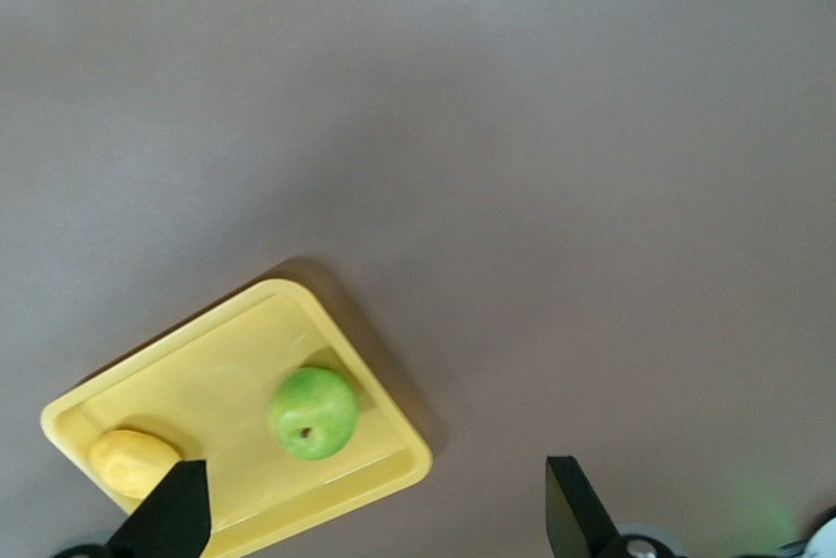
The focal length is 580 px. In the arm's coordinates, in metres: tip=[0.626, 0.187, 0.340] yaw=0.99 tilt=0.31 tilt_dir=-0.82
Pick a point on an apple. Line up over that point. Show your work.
Apple: at (314, 407)
Going straight down, the gripper lands at: (430, 164)
Offset right in the picture ≈ -0.096 m
Offset up in the picture ≈ -0.200 m
Picture right, in the arm's axes = (cos(yaw), sin(yaw)) = (cos(0.99), sin(0.99)) = (0.549, 0.836)
Picture up, in the arm's axes = (-sin(yaw), cos(yaw)) = (-0.836, 0.549)
Move = offset right × picture right + offset up × picture up = -0.096 × (0.549, 0.836) + (-0.200) × (-0.836, 0.549) = (0.114, -0.190) m
Goal = tip + move = (0.626, 0.187) + (0.114, -0.190) = (0.740, -0.003) m
Distance to move = √(0.114² + (-0.190)²) = 0.222 m
Lined up before moving (within 0.02 m)? 0.222 ≥ 0.02, so no
